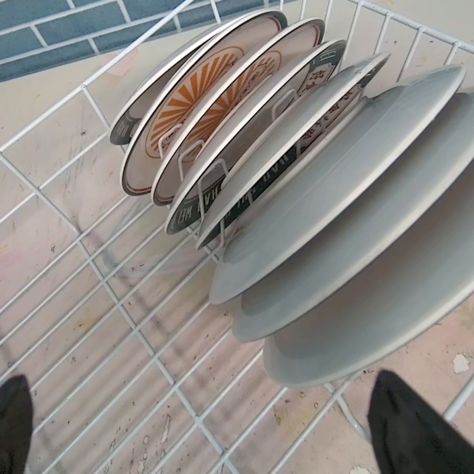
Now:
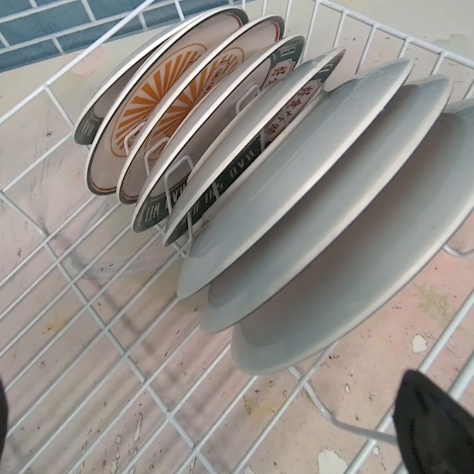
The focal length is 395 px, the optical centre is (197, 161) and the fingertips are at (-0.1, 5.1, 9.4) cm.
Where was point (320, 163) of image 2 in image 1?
[365, 174]
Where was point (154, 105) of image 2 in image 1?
[190, 107]
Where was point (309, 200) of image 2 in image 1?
[352, 211]
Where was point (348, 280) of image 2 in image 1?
[392, 296]
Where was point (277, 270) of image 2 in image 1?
[316, 283]
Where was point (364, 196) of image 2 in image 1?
[413, 210]
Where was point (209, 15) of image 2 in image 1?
[248, 18]
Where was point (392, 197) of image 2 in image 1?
[443, 211]
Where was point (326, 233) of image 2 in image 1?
[371, 247]
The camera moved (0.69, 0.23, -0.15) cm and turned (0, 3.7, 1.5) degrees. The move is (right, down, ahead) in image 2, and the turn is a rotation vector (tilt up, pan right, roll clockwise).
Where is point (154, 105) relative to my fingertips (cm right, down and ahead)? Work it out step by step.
Match in image 1: (190, 107)
Lens distortion: small
Without the rotation = (190, 107) rotated by (0, -3.7, -1.5) degrees = (163, 107)
Shift in x = 163 - 154 = 9 px, too small to triangulate
Depth by eye ≈ 26.5 cm
Right of the camera ≈ -2.9 cm
Down from the camera ≈ -3.5 cm
Offset = (right, down, depth) - fingertips = (-2.9, -3.5, 26.5) - (-0.1, 5.1, 9.4) = (-2.8, -8.6, 17.1) cm
Between the fingers? no
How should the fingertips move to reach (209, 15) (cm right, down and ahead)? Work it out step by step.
Match in image 1: (248, 18)
Lens distortion: small
Without the rotation = (248, 18) rotated by (0, -3.7, -1.5) degrees = (219, 18)
Shift in x = 219 - 209 = 10 px
Pixels from centre = 219 - 197 = 22 px
Depth = (focal length · move right - pixels from centre · move ahead) / shift = (395 · 0.69 - 22 · (-0.15)) / 10 = (272.55 - (-3.3)) / 10 = 275.85 / 10 = 27.6 cm
Right of the camera ≈ 0.8 cm
Down from the camera ≈ -9.5 cm
Offset = (right, down, depth) - fingertips = (0.8, -9.5, 27.6) - (-0.1, 5.1, 9.4) = (0.9, -14.6, 18.2) cm
Between the fingers? no
